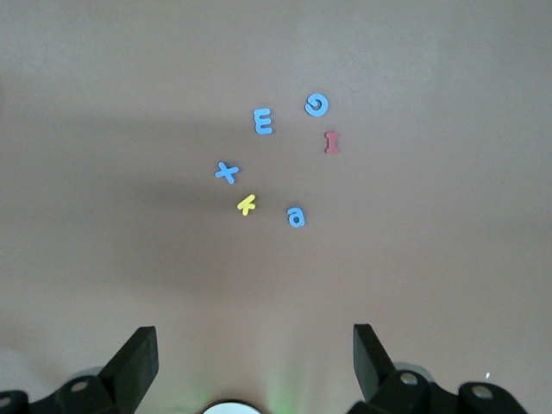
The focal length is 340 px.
1. depth from camera for the point at (314, 66)
A: 24.6 cm
B: 47.3 cm
B
2. The point at (194, 36) — depth?
A: 27.0 cm
B: 46.5 cm
B
3. What depth would a depth sensor at the camera report for the point at (88, 178)?
A: 77.1 cm
B: 53.6 cm
C: 111.0 cm
D: 159.8 cm
B
4. Work out how far the point at (210, 214) is from the camera's viewpoint.
A: 111.8 cm
B: 27.0 cm
C: 54.9 cm
D: 13.2 cm
C
5. i need the depth for the point at (300, 204)
A: 6.2 cm
B: 12.8 cm
C: 53.9 cm
D: 26.3 cm
C
6. Tell me the distance from the viewpoint to the point at (309, 195).
A: 99.0 cm
B: 53.4 cm
C: 183.6 cm
D: 28.8 cm
B
7. Is the camera more than 30 cm away from the point at (141, 291)?
A: Yes
B: No
A
8. How long would a straight line from the point at (141, 291) to the point at (300, 204) be?
A: 20.6 cm
B: 52.2 cm
C: 32.8 cm
C
